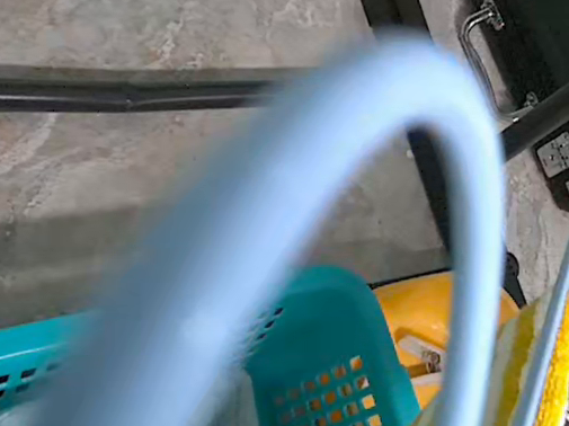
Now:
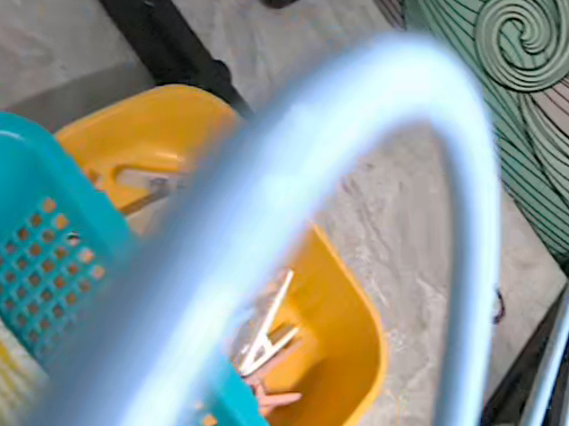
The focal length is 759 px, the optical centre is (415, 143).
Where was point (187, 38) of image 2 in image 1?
hidden
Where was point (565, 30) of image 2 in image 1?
out of view
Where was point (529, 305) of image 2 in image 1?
out of view
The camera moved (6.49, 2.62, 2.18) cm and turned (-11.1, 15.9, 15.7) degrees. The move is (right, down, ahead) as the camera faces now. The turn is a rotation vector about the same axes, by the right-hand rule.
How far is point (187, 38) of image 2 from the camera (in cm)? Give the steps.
In image 1: hidden, so can't triangulate
Depth by eye ≈ 58.8 cm
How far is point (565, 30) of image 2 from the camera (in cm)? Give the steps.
In image 1: out of view, so can't triangulate
Depth by eye ≈ 81.9 cm
